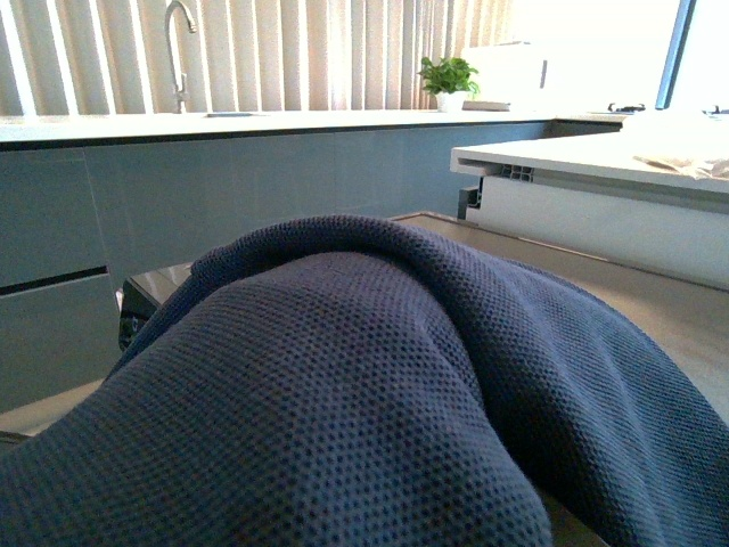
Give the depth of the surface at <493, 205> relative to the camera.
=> approx. 760mm
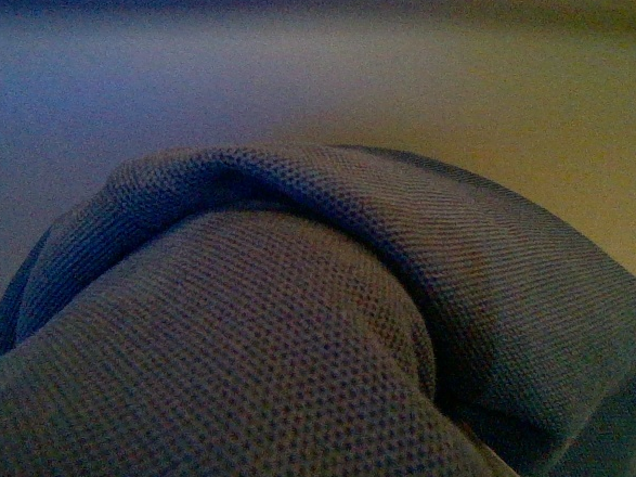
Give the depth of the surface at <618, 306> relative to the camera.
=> approx. 88mm
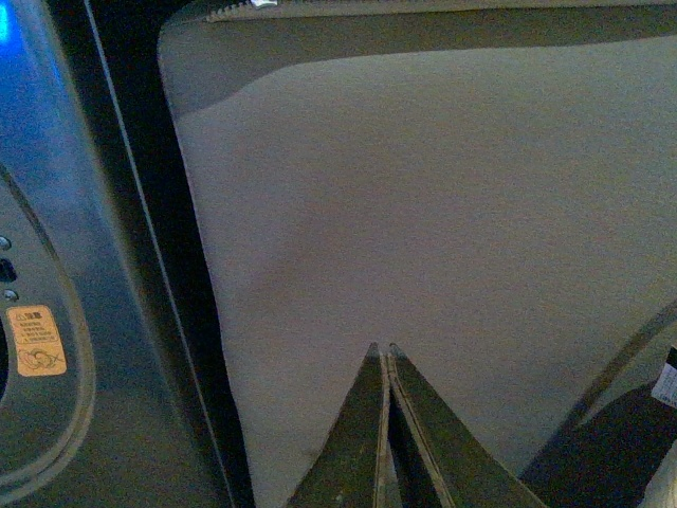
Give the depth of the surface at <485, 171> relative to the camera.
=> approx. 220mm
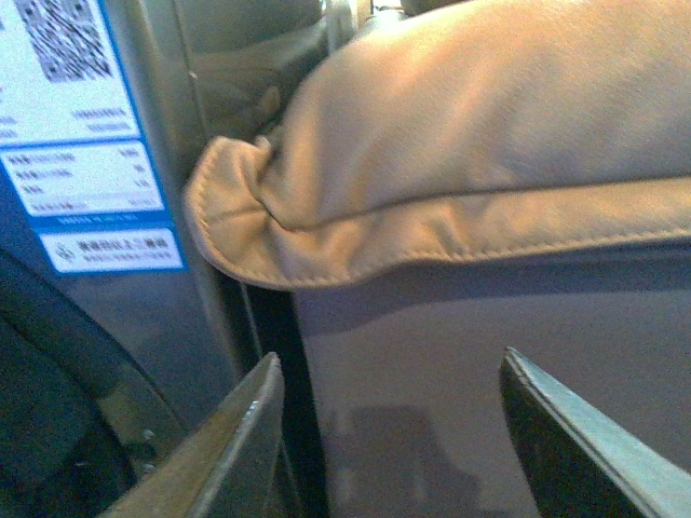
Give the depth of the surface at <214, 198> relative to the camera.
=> approx. 163mm
